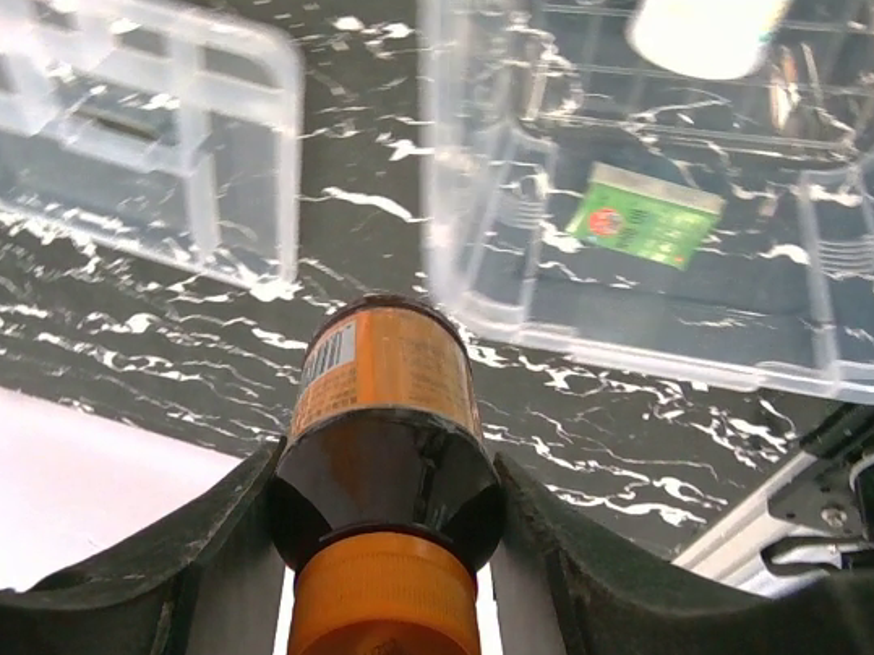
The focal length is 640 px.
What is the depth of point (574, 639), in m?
0.07
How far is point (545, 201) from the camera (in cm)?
31.7
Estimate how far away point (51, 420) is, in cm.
66.2
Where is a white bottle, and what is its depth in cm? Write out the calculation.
Location: (702, 28)
Opposite edges: (628, 29), (774, 29)
Span in pixels = 774 - 628 = 146 px
True span ~ 4.5 cm
Depth = focal length * true span / span in pixels = 640 * 4.5 / 146 = 19.7 cm
